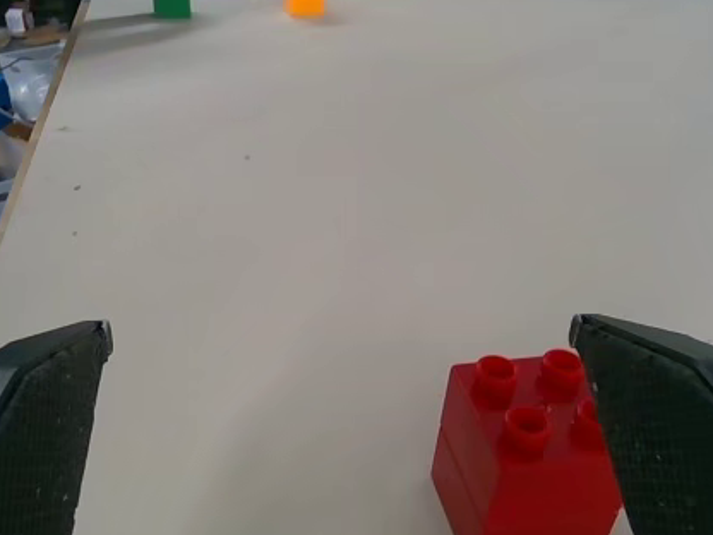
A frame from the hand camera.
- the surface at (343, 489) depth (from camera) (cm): 17.2
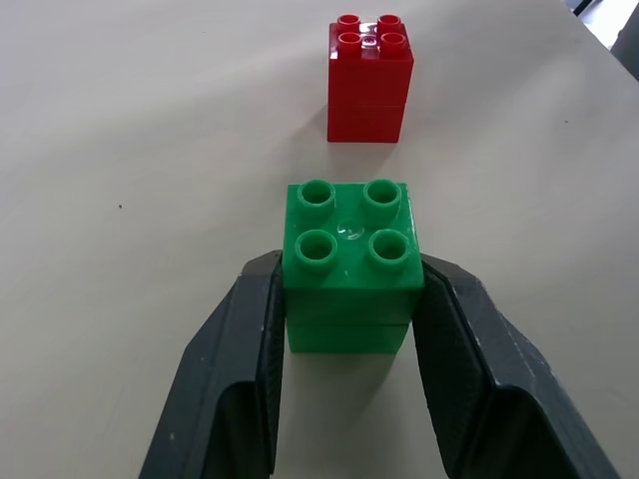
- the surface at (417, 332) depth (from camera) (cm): 9.3
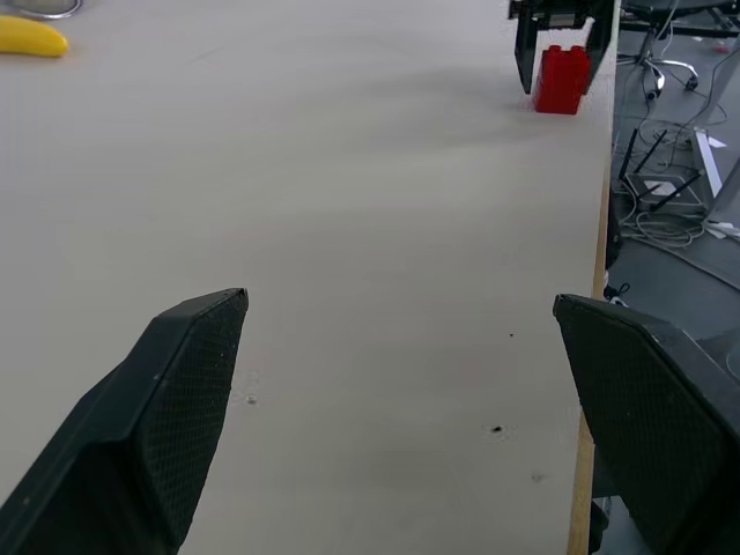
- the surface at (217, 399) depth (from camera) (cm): 8.2
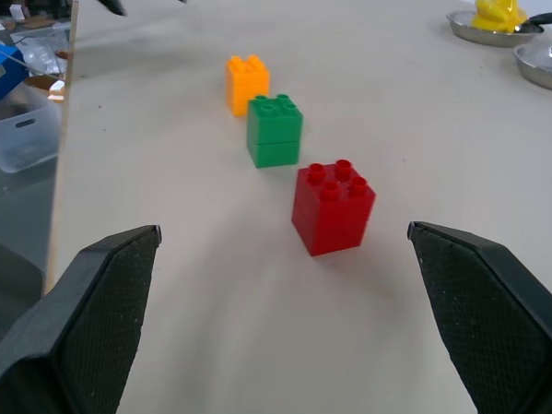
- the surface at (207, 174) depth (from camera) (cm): 25.1
